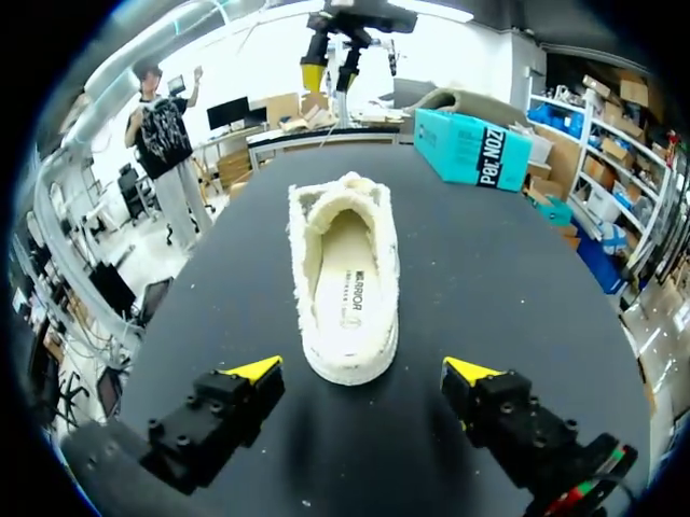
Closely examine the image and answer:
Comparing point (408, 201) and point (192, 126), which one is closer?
point (408, 201)

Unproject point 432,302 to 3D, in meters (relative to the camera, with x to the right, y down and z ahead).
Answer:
(0.074, 0.027, 0.217)

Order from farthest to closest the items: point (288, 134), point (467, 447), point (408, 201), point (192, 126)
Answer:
point (192, 126) > point (288, 134) > point (408, 201) > point (467, 447)

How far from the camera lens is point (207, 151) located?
93.37 inches

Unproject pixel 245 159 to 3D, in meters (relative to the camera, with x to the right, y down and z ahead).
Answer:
(-1.451, -1.465, 2.350)

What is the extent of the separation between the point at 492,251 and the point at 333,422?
28.0 centimetres

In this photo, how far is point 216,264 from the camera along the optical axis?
27.0cm

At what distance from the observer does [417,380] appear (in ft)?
0.529

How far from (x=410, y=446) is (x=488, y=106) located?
82.57 inches

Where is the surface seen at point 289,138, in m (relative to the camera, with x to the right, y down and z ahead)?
(-0.428, -0.840, 1.162)

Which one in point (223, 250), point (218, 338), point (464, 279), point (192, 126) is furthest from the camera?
point (192, 126)

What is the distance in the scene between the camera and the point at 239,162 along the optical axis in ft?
7.688

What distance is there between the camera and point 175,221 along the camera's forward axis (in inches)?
55.11

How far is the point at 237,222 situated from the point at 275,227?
0.289 feet

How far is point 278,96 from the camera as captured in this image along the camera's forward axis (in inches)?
50.08

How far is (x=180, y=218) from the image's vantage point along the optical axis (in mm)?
1431

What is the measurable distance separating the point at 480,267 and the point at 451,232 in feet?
0.252

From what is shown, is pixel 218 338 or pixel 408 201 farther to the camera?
pixel 408 201

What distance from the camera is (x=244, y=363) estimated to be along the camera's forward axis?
172 mm

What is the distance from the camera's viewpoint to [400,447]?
0.405 ft

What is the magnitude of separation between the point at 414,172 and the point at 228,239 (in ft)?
1.377

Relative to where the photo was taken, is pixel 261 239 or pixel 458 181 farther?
pixel 458 181

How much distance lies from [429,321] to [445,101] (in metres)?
1.903
